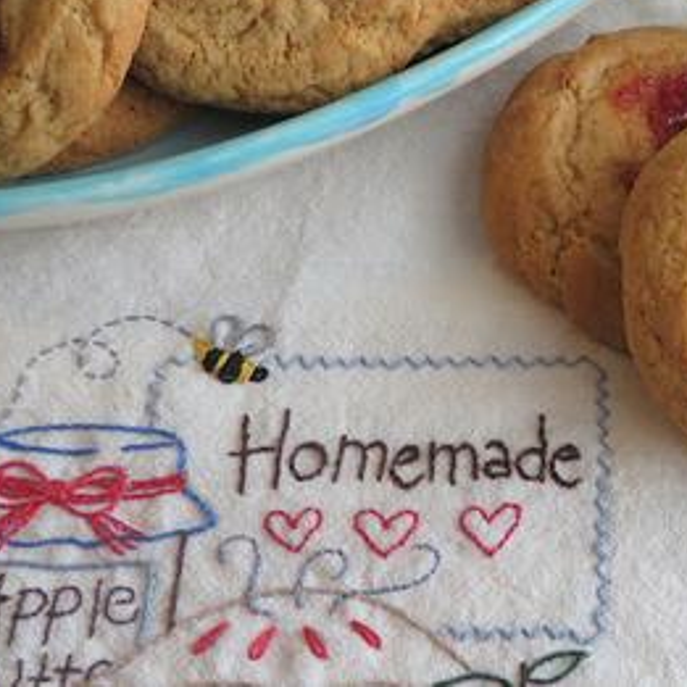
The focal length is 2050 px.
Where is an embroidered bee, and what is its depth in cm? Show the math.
Location: (235, 351)
Endpoints: (193, 348), (272, 346)
Span in the image = sqrt((272 - 193)**2 + (348 - 346)**2) = 79 px
Actual span ~ 1.6 cm
Depth = focal length * actual span / span in the image = 2050 * 1.6 / 79 = 41.5 cm
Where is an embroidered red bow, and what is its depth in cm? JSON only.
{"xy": [64, 496], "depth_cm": 39.2}
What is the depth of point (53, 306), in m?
0.422
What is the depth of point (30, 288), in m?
0.424
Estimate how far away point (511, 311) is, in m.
0.421
